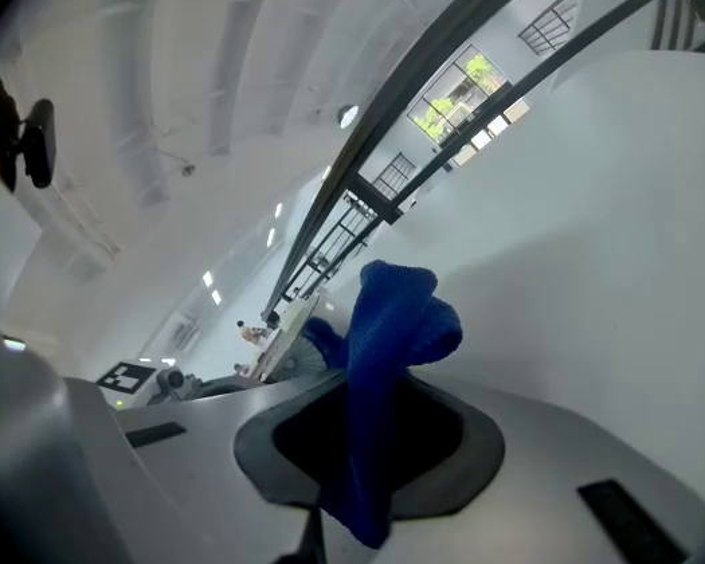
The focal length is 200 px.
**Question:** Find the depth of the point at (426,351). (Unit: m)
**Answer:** Roughly 0.095 meters from the viewpoint.

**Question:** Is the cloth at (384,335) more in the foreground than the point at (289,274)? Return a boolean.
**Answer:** True

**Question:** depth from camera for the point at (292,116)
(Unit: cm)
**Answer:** 371.5 centimeters, roughly.

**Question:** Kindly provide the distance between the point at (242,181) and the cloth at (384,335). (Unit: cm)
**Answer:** roughly 466.2 centimeters

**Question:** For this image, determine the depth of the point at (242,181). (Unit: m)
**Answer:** About 3.627 meters.

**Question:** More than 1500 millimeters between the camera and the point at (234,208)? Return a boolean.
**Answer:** True

